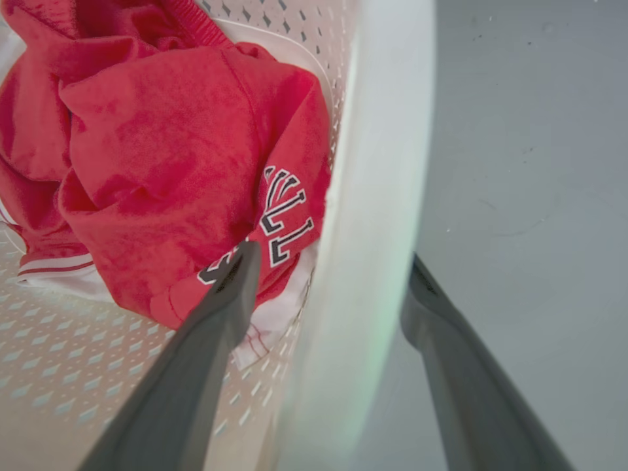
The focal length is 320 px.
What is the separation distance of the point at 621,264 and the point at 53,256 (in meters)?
0.380

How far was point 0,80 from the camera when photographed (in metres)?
0.216

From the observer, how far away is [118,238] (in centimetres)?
17.6

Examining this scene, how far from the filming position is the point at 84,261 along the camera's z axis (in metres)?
0.218

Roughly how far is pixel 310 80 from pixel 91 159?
126 millimetres

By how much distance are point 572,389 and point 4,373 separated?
13.58 inches

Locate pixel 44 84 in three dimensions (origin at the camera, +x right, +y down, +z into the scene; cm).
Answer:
(-15.5, -8.7, 18.1)

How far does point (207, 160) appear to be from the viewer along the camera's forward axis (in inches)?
6.79

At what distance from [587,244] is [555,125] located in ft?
0.260

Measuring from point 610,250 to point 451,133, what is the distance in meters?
0.128

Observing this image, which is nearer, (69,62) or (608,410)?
(69,62)

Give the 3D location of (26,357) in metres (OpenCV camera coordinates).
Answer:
(-0.158, 0.067, 0.173)

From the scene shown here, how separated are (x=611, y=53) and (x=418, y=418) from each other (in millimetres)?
264

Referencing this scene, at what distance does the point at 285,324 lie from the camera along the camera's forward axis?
170 mm

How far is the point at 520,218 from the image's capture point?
0.682 ft

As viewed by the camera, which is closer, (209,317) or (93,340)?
(209,317)

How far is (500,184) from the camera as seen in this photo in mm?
207

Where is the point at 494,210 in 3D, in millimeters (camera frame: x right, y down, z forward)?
(118, -16, 210)

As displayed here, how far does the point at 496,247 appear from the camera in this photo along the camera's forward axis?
8.38 inches

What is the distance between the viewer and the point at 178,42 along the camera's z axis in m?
0.195

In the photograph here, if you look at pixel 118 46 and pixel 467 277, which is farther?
pixel 467 277

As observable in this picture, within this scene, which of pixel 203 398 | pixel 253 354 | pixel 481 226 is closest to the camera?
pixel 203 398

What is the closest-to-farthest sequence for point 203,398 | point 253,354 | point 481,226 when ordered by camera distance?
point 203,398, point 253,354, point 481,226
